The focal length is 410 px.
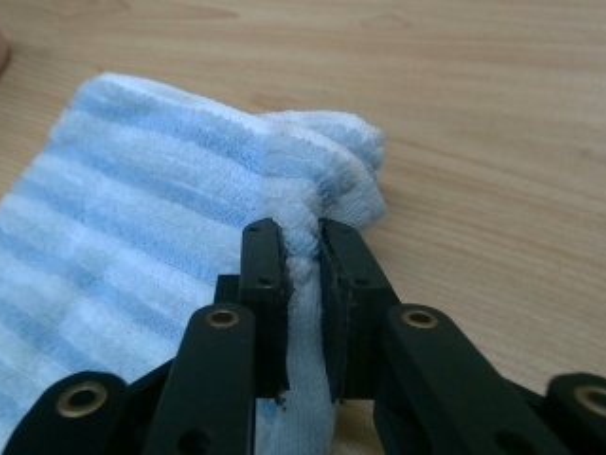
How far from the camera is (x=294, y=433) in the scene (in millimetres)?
72

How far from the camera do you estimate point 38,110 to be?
7.35 inches

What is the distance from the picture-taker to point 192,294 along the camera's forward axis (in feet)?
0.29

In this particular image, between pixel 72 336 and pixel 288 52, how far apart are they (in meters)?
0.15

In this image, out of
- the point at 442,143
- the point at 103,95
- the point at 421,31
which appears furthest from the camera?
the point at 421,31

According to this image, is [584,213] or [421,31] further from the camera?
[421,31]

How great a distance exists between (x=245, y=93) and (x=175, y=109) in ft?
0.22

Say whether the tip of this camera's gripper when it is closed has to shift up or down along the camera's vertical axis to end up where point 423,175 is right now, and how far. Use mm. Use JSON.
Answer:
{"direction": "up", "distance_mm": 24}

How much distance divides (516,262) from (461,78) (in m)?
0.08

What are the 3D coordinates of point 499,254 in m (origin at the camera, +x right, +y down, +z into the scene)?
(0.055, 0.008, 0.122)

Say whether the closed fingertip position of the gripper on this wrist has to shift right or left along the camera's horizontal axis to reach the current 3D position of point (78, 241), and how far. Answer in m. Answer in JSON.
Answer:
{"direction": "left", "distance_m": 0.054}

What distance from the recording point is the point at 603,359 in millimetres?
106

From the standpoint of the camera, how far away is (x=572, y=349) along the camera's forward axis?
0.11 m

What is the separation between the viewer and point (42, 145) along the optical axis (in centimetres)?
17.4

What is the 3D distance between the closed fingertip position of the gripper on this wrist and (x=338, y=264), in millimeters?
32

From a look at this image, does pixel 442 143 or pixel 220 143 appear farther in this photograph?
pixel 442 143

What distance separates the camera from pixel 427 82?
161 mm

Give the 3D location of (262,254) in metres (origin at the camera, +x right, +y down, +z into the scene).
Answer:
(-0.008, 0.005, 0.081)

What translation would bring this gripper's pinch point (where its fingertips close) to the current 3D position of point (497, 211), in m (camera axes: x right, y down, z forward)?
(0.060, -0.011, 0.017)

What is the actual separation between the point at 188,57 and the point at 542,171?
0.504ft

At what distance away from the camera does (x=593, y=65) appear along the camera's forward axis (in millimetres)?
154

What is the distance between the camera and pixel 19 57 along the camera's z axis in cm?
21.4

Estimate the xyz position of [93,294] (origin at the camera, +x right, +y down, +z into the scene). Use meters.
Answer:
(-0.048, 0.016, 0.090)

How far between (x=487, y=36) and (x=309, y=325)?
14.7 centimetres

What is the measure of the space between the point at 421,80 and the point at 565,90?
0.05 meters

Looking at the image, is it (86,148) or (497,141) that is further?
(497,141)

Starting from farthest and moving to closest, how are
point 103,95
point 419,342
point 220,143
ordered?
point 103,95 > point 220,143 > point 419,342
